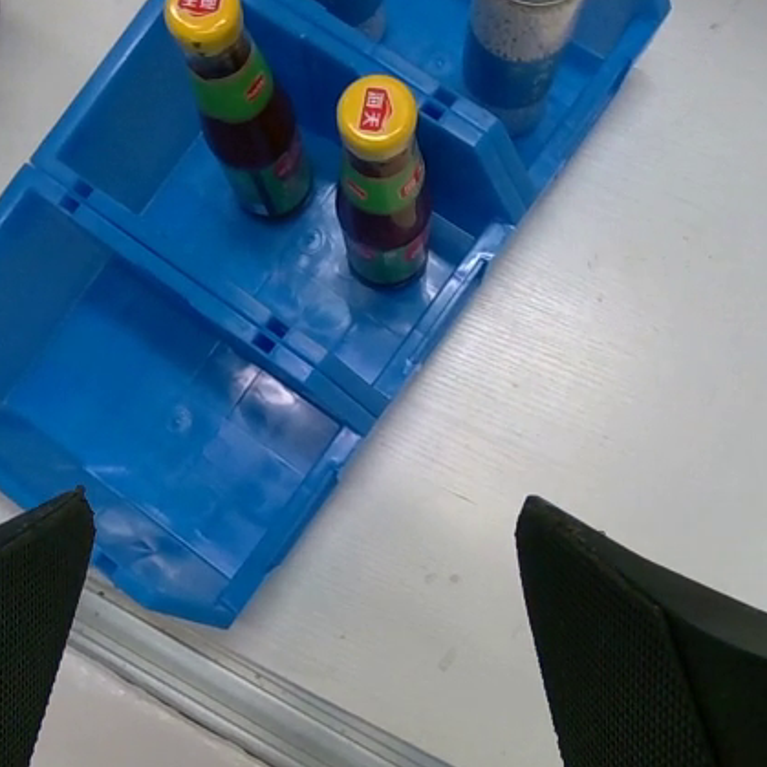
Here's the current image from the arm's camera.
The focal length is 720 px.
**The metal rail located at (295, 731) — left of the gripper or not?
[A] Yes
[B] No**
[A] Yes

**From the tips of the fingers, how far forward along the approach axis is the metal rail located at (295, 731)?
[A] 60 mm
[B] 42 mm
[C] 30 mm**
[A] 60 mm

